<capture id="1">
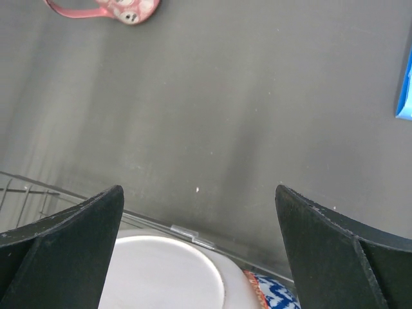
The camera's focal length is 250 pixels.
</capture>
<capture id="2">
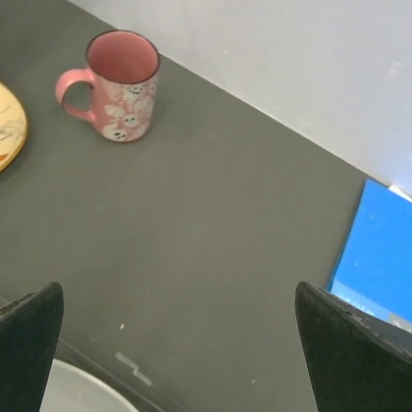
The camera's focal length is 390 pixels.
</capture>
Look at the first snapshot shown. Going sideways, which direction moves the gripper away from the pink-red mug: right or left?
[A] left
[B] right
B
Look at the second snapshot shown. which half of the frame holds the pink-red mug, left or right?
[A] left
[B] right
A
